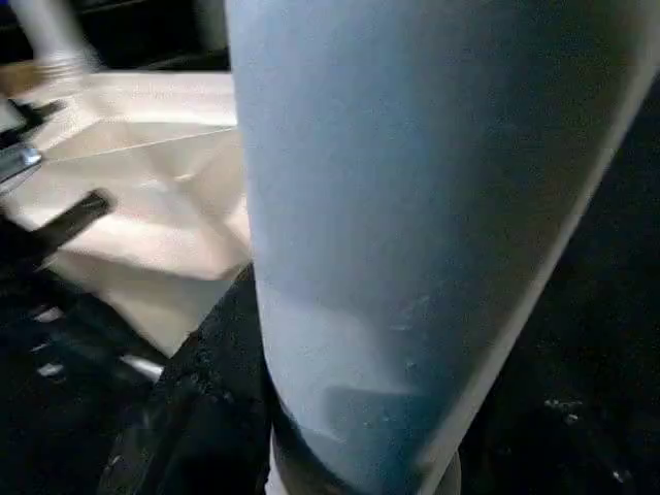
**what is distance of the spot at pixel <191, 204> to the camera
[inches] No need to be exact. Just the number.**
11

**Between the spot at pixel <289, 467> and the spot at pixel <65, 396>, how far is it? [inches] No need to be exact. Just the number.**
6

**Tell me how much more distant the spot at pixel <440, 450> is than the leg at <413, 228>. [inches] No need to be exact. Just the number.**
1

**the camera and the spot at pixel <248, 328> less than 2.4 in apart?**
No

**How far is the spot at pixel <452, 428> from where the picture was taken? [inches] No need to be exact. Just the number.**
3

